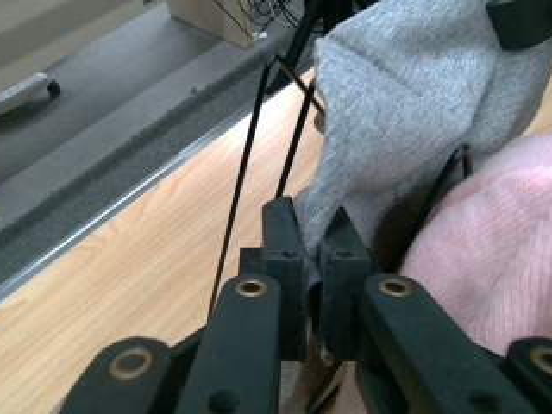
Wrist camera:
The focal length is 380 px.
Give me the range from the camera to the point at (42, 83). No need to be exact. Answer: 1.46 m
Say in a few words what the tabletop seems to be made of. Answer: Light wood or wood laminate
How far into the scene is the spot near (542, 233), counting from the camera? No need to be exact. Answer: 0.09 m
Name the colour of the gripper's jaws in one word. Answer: Black
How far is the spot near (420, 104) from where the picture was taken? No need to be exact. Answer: 0.11 m
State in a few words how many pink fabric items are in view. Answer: One pink item
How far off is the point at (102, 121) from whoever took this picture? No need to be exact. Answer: 1.39 m
